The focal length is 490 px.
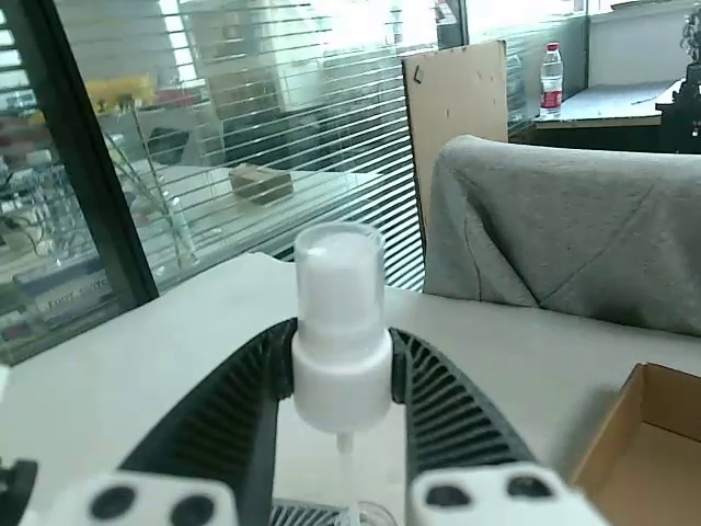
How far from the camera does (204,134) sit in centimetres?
76.0

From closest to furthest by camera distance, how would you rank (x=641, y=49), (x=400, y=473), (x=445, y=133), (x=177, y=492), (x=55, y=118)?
(x=177, y=492), (x=400, y=473), (x=55, y=118), (x=445, y=133), (x=641, y=49)

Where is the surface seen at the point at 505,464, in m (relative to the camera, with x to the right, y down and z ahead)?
(0.024, 0.034, 0.083)

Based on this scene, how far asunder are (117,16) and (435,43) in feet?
2.373

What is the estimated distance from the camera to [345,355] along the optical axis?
11.7cm

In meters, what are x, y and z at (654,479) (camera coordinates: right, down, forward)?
(0.203, 0.150, 0.344)

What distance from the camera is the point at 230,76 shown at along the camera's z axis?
77.3cm

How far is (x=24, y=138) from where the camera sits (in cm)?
59.2

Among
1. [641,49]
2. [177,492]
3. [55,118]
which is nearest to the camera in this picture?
[177,492]

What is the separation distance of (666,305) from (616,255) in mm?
64

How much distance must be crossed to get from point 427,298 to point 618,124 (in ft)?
3.657

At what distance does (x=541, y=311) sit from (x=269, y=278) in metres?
0.347

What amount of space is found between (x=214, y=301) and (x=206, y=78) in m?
0.352

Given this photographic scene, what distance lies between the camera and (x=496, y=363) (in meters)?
0.464

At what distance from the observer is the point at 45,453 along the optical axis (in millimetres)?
407

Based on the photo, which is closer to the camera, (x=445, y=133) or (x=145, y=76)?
(x=145, y=76)

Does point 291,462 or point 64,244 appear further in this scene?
point 64,244

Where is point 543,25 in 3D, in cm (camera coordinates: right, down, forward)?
(56.8, -74.2, 154.9)

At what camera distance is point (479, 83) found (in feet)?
3.929

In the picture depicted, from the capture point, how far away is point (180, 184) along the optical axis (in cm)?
74.6

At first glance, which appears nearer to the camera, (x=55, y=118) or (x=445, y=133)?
(x=55, y=118)

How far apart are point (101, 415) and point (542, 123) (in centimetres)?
144.2

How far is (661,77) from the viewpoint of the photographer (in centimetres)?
177.0
